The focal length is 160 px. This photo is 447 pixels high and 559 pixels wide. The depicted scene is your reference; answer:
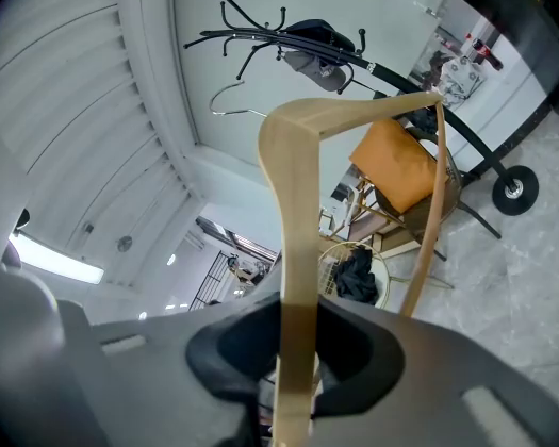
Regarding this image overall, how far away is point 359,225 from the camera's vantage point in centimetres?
140.4

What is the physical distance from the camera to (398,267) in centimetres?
116.4

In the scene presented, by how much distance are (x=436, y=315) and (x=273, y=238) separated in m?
2.70

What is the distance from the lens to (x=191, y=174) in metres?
2.27

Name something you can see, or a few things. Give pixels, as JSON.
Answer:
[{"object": "wooden clothes hanger", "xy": [290, 229]}]

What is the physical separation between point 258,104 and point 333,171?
0.91m

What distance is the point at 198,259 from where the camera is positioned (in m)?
6.28

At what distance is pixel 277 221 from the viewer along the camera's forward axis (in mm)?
2381

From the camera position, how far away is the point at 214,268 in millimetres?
6401

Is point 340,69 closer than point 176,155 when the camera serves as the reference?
Yes

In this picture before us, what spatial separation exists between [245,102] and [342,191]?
1.39 m

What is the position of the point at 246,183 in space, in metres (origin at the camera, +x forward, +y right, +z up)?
(1.853, -0.393, 0.465)

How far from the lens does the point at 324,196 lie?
1757 millimetres

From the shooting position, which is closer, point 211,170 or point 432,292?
point 432,292

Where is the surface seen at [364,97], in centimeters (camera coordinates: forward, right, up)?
(76.4, 52.4, 80.7)

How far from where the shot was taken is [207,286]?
20.202 ft

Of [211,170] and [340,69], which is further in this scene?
[211,170]

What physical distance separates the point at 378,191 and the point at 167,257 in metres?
3.05
